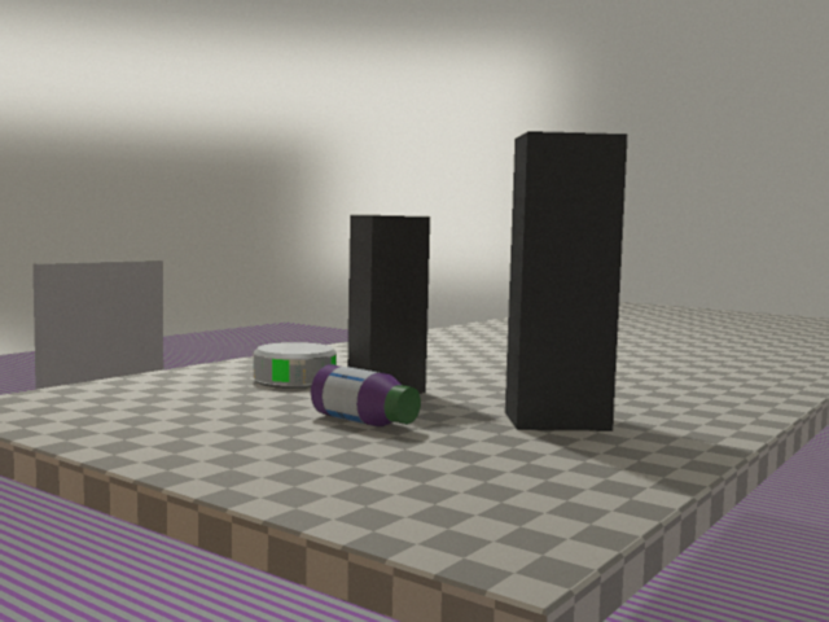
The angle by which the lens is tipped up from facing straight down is 84°.
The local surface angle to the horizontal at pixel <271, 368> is 90°.
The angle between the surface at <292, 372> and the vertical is 0°.
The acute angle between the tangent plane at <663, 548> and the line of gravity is 0°.
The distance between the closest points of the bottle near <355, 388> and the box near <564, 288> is 7.9 centimeters.
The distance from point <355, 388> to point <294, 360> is 16.6 centimeters.
